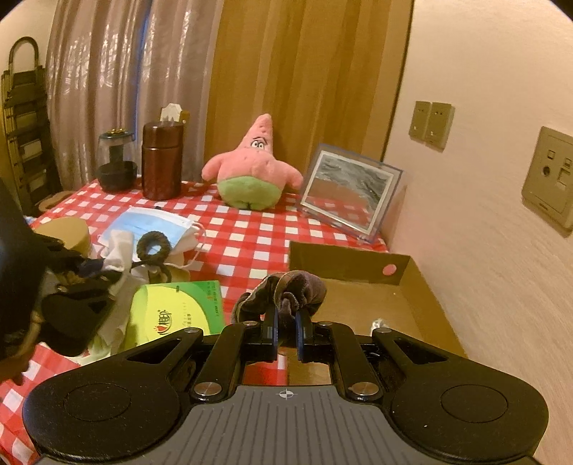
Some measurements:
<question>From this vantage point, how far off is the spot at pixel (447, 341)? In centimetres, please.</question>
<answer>28.1</answer>
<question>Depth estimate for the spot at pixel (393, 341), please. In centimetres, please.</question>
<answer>7.9</answer>
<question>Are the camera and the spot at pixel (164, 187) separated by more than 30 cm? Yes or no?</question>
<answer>yes</answer>
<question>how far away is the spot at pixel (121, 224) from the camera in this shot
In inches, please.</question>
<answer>14.7</answer>
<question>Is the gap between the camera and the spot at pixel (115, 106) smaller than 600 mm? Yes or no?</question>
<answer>no</answer>
